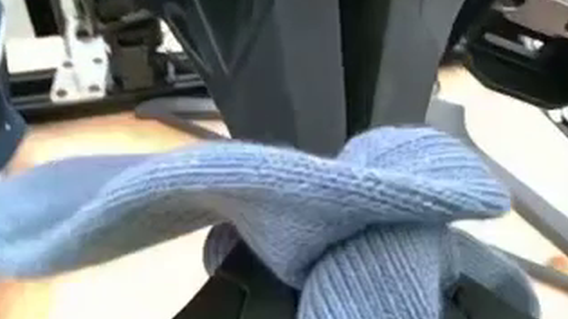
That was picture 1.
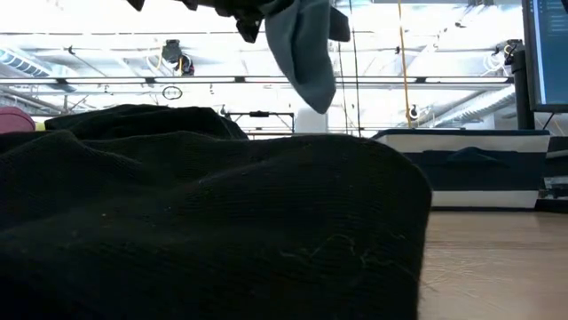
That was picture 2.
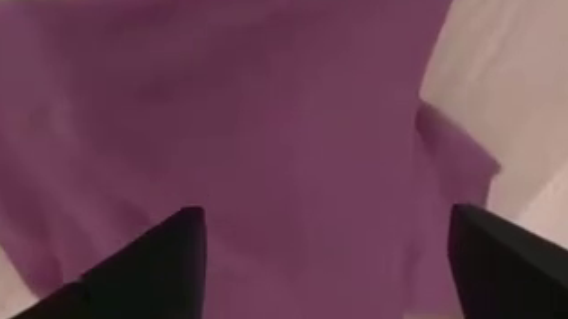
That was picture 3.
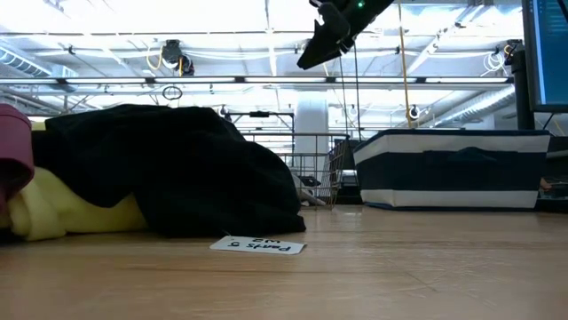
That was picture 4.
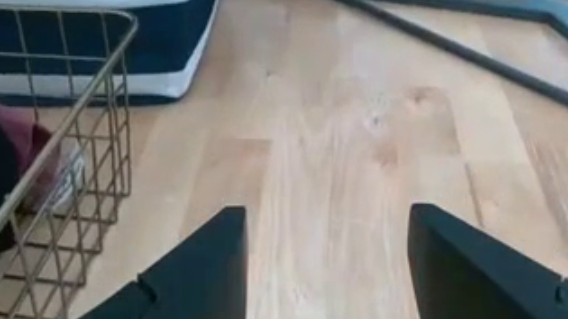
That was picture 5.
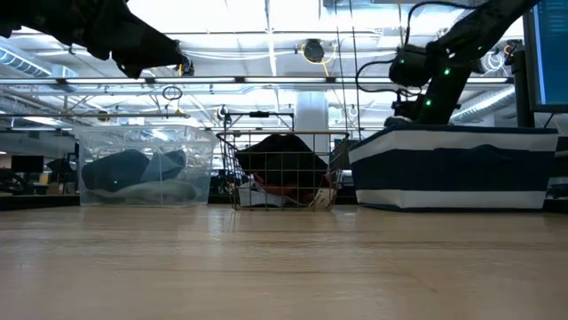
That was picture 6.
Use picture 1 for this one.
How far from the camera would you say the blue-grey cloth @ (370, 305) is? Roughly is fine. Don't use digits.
Seven centimetres.
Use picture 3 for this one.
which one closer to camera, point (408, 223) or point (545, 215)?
Point (408, 223).
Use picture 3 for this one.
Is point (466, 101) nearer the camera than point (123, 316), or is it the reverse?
Point (123, 316).
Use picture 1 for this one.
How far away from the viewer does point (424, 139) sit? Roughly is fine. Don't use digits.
Eight centimetres.
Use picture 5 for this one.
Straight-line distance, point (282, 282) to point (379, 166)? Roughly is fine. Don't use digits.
Twelve centimetres.
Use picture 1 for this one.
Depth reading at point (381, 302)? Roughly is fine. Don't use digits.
Seven centimetres.
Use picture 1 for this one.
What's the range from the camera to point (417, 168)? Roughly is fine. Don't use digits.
Eight centimetres.
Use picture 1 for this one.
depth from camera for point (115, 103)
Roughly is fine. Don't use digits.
Fifty-five centimetres.
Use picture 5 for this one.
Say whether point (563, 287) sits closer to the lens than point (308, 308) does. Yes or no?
Yes.
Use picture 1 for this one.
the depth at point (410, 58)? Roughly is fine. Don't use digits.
Ten centimetres.
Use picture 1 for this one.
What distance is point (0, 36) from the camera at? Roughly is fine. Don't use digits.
Forty-three centimetres.
